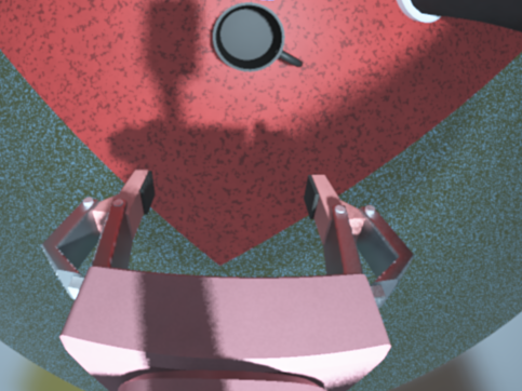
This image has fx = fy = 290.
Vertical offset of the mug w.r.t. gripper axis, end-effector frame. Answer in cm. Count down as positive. -5.1
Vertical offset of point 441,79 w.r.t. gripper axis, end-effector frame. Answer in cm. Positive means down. -2.0
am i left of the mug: Yes.
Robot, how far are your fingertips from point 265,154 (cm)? 30.4
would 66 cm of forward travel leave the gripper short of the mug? No.
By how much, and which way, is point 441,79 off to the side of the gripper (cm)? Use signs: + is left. -34.5
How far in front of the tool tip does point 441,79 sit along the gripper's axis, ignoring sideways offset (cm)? 27.4
